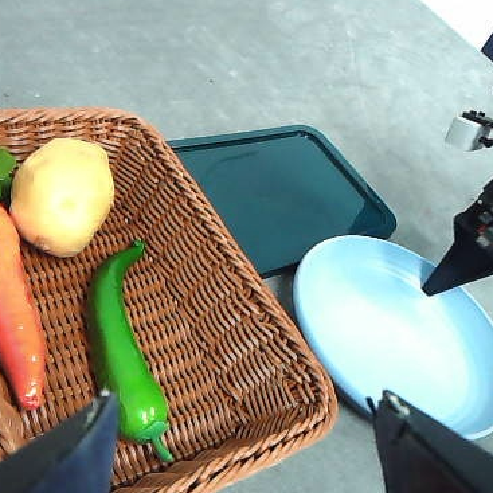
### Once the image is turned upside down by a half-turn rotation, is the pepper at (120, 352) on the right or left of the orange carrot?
left

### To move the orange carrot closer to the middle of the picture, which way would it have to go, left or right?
right

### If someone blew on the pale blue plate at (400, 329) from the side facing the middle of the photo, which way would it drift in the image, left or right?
right

